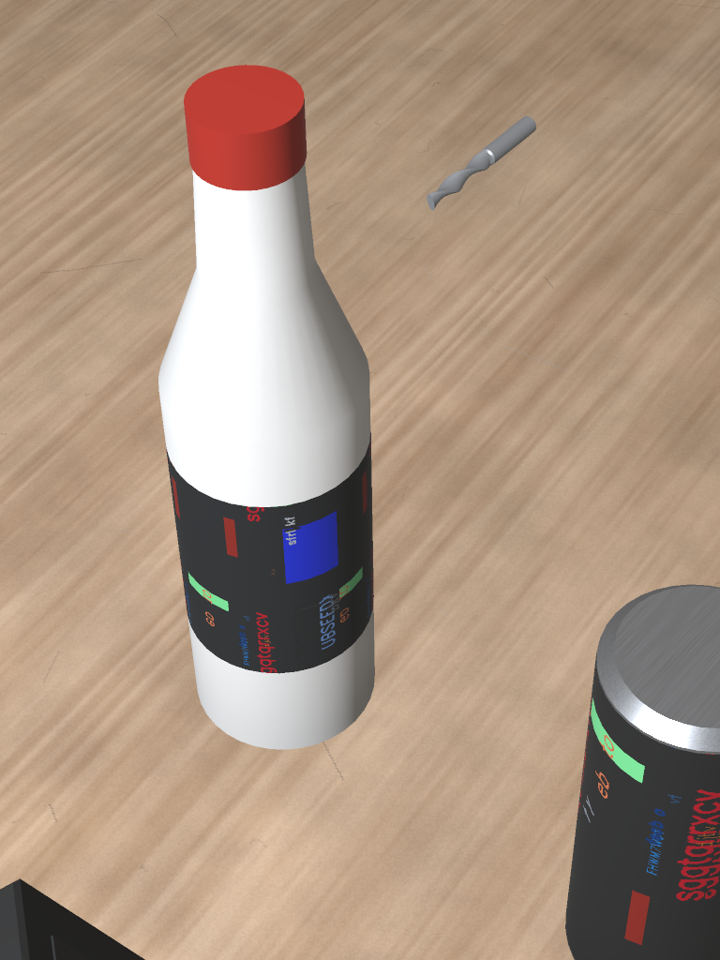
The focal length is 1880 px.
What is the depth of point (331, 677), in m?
0.591
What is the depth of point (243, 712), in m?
0.601
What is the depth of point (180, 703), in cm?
62.4
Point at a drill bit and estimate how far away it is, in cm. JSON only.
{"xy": [484, 158], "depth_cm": 82.3}
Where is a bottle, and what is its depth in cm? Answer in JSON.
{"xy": [267, 433], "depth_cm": 51.0}
